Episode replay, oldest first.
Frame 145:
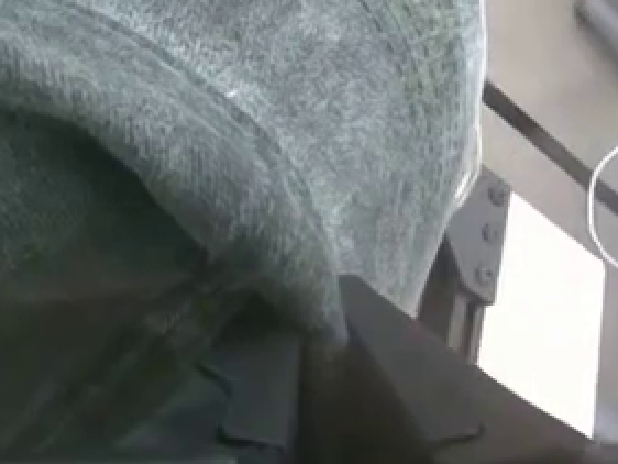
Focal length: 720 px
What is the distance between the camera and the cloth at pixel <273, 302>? Approx. 90 millimeters.
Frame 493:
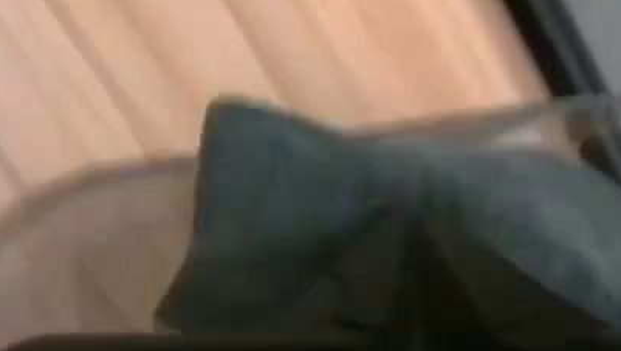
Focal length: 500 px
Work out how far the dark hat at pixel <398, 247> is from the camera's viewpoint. Approx. 84 millimeters.
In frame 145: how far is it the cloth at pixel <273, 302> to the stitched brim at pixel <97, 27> Approx. 42 millimeters.
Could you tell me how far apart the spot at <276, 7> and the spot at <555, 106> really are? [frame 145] Approx. 2160 millimeters.
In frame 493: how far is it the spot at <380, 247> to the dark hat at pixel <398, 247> Approx. 4 millimeters.
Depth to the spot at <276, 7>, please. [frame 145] Approx. 107 millimeters.
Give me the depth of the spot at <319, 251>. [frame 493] Approx. 109 millimeters.
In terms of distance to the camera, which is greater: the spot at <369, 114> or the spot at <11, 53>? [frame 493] The spot at <369, 114>.
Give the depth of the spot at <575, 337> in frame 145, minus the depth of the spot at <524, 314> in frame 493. 332 millimeters.
